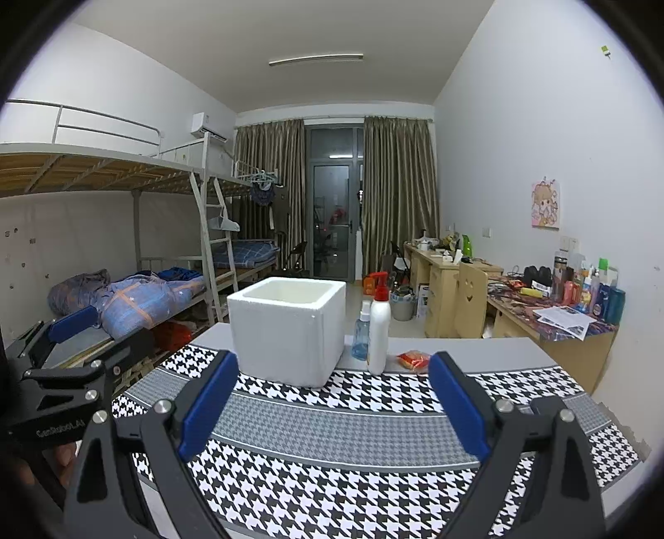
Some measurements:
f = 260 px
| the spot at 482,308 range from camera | 1.03 m |
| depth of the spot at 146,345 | 0.12 m |
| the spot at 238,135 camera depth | 3.72 m |
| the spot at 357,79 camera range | 2.74 m |
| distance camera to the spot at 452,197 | 2.92 m |
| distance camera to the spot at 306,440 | 0.31 m |
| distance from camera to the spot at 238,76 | 2.46 m |
